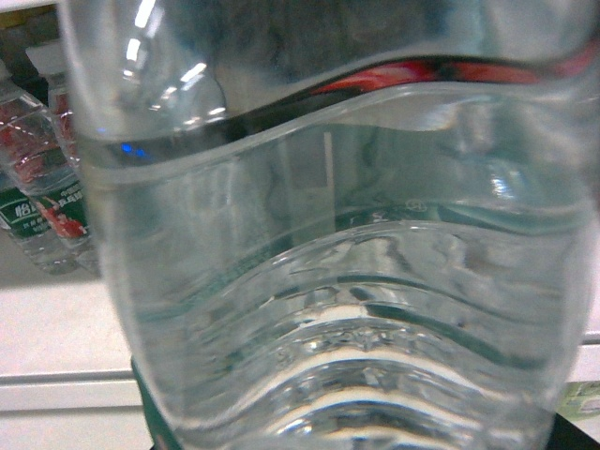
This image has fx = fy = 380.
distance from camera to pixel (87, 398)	32.3cm.
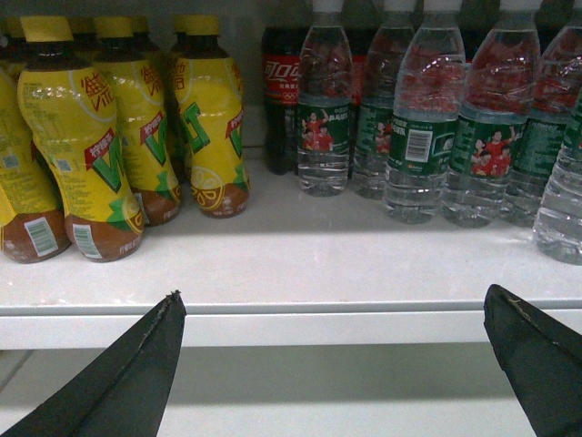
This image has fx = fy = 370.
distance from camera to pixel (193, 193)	40.8cm.
